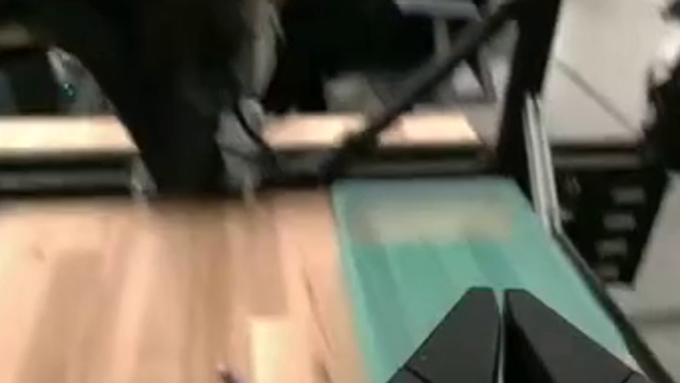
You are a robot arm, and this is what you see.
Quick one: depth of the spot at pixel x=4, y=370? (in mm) 509 mm
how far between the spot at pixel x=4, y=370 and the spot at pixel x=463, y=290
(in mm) 371 mm
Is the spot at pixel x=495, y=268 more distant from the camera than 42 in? Nope
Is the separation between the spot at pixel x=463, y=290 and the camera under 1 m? Yep
